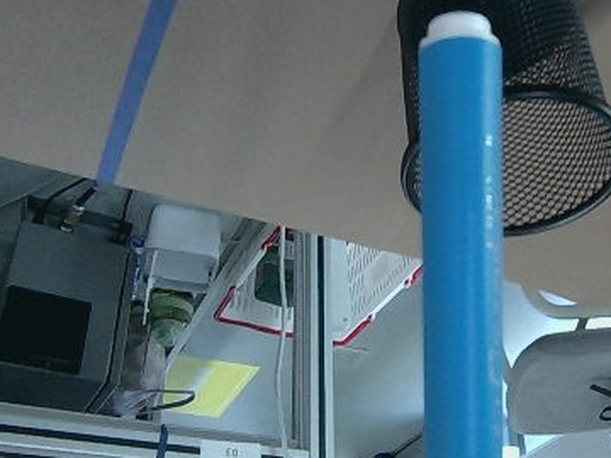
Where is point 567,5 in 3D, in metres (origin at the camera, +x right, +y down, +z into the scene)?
(0.111, -0.095, 0.324)

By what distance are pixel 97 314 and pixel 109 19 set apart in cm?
125.1

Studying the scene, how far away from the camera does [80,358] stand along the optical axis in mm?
1502

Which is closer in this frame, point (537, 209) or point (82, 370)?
point (537, 209)

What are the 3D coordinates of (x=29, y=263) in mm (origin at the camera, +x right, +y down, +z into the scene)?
(-523, 67, 1568)

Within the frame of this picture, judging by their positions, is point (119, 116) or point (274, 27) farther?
point (119, 116)

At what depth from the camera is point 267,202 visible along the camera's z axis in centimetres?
49.0

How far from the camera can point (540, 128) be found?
14.50 inches

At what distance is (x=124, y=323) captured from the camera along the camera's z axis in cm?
158.2

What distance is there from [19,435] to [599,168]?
2.768ft

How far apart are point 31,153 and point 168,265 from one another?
1271mm

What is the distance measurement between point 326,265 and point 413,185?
992 mm

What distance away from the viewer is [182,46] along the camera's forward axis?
392 millimetres

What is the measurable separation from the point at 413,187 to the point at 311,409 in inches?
33.84

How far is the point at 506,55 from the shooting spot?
306 mm

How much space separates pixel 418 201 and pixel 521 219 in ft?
0.179

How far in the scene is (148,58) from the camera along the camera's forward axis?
0.399 meters

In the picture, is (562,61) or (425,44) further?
(562,61)

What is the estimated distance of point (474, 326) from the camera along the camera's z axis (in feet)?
0.419

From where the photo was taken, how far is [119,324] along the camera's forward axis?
1.576 metres

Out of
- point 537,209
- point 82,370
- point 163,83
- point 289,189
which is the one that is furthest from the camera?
point 82,370

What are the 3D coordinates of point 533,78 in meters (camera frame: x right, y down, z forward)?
(0.086, -0.057, 0.289)

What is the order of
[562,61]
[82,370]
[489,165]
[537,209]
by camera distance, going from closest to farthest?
[489,165], [562,61], [537,209], [82,370]
